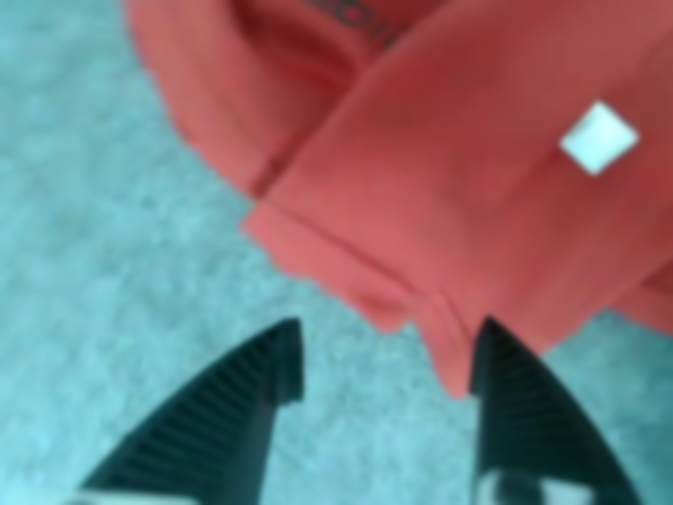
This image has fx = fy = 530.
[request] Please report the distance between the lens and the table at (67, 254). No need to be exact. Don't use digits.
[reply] Twenty-four centimetres.
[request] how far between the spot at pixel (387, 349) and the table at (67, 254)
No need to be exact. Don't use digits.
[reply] Fifteen centimetres.
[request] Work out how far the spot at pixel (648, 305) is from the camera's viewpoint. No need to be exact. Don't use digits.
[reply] Twenty-one centimetres.
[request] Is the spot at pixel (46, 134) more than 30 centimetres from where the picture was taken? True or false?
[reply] False.
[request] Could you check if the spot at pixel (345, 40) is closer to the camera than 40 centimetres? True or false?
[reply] True.
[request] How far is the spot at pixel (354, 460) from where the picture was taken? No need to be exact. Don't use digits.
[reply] Twenty-four centimetres.
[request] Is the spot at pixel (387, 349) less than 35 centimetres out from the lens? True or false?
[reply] True.
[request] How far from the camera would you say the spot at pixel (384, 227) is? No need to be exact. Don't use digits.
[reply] Twenty-one centimetres.
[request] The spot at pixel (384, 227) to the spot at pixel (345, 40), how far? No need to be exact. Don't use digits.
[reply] Seven centimetres.
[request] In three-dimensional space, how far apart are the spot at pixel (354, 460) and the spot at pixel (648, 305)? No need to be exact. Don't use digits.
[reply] Fourteen centimetres.
